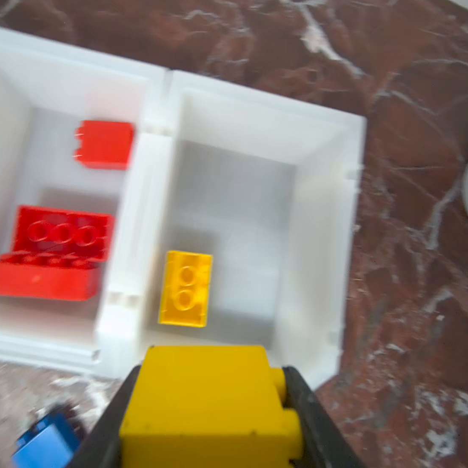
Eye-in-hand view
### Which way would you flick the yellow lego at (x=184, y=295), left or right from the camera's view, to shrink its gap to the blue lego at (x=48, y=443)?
Left.

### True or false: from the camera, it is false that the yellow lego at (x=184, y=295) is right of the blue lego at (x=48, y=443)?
False.

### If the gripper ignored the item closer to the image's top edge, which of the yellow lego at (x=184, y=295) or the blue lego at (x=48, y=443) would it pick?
The blue lego.

